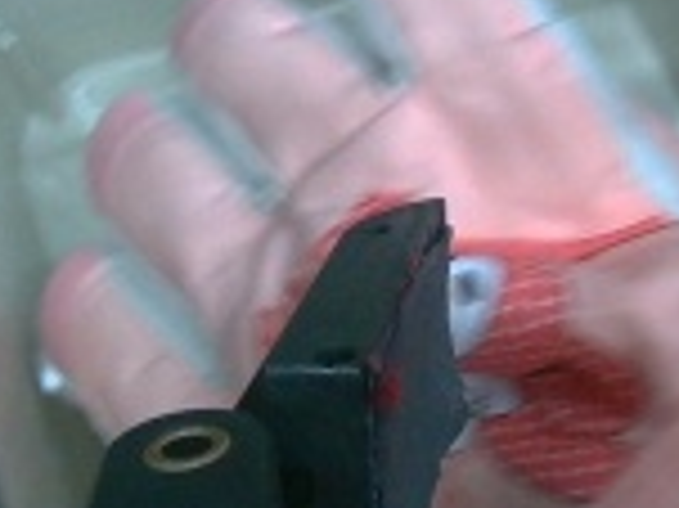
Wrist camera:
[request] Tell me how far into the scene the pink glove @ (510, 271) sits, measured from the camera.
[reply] The pink glove @ (510, 271) sits 0.127 metres from the camera.
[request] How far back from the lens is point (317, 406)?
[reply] Point (317, 406) has a depth from the camera of 0.075 metres.
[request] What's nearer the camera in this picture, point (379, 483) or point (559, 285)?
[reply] Between point (379, 483) and point (559, 285), the one more in the foreground is point (379, 483).
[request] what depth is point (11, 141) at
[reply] Point (11, 141) lies at roughly 0.257 metres from the camera.
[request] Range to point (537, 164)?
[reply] From where the picture was taken, point (537, 164) is about 0.136 metres away.
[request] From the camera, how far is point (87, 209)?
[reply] The camera is separated from point (87, 209) by 0.255 metres.
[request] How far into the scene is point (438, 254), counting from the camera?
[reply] Seen from the camera, point (438, 254) lies at a depth of 0.097 metres.
